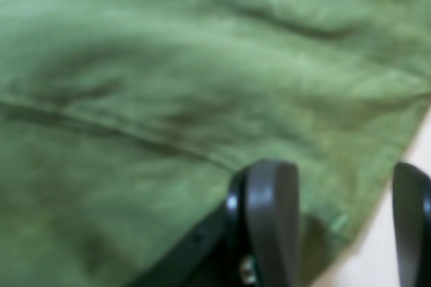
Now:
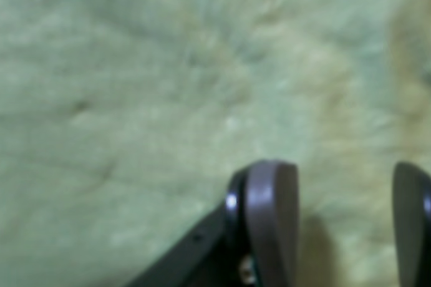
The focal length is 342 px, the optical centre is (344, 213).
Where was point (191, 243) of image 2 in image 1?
on the gripper
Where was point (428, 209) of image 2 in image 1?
on the gripper
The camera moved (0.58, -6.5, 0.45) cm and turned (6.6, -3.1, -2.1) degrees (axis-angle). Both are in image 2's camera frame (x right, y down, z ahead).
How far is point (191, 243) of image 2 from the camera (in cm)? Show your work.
Match in image 1: it moves with the camera, so can't triangulate
Estimated depth ~ 8.0 cm
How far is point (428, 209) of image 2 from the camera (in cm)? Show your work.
Match in image 1: it moves with the camera, so can't triangulate
Estimated depth ~ 8.5 cm
